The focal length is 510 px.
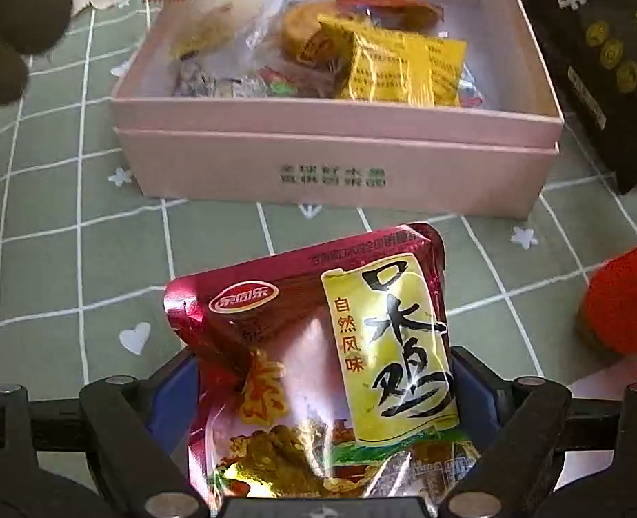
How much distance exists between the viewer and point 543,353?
0.673 feet

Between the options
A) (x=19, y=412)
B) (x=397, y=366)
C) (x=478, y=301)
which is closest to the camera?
(x=19, y=412)

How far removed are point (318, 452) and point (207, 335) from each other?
0.039m

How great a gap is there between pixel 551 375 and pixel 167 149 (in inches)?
7.66

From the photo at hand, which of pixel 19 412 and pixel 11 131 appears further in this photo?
pixel 11 131

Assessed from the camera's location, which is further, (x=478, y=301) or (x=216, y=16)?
(x=216, y=16)

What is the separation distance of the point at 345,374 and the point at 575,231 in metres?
0.176

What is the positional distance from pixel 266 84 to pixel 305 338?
0.636 feet

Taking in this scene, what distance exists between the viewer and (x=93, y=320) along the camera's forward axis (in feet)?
0.724

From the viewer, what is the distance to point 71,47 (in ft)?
1.094

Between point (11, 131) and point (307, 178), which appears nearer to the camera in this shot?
point (307, 178)

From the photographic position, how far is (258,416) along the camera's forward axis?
119 mm

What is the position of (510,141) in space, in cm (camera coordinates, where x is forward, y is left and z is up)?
(20.0, -8.0, 4.8)

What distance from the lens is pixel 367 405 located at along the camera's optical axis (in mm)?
117

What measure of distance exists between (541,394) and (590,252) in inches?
6.86

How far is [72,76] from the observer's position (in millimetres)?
314

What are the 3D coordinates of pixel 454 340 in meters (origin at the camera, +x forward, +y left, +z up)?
(0.211, -0.057, -0.035)

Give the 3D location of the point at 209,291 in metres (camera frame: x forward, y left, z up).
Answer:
(0.127, 0.027, -0.008)

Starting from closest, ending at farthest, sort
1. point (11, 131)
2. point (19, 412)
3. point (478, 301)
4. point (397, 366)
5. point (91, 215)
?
point (19, 412) < point (397, 366) < point (478, 301) < point (91, 215) < point (11, 131)

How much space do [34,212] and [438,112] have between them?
0.216 m

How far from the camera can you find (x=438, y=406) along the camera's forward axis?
0.117 meters

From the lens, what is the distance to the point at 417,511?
5.7cm

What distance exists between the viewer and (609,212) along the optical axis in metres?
0.244
